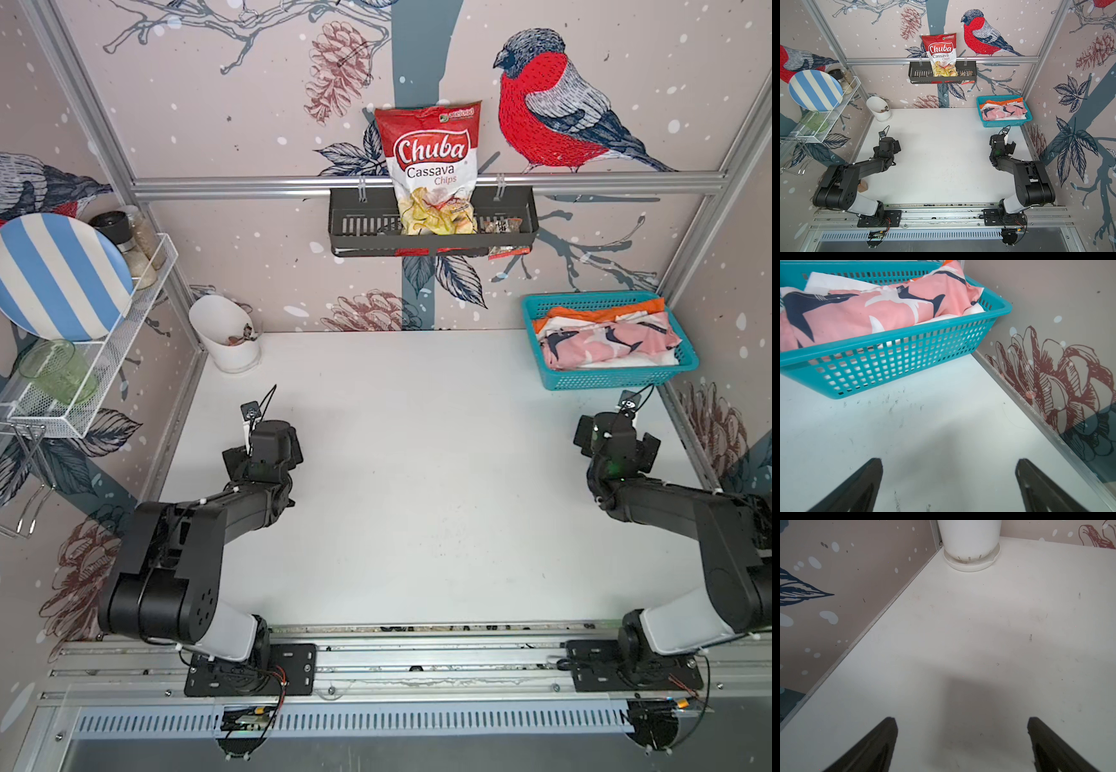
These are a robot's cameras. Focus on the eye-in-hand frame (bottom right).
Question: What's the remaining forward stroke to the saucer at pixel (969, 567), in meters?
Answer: 0.241 meters

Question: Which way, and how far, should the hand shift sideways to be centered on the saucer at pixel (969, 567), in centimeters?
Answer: right: 1.1 centimeters

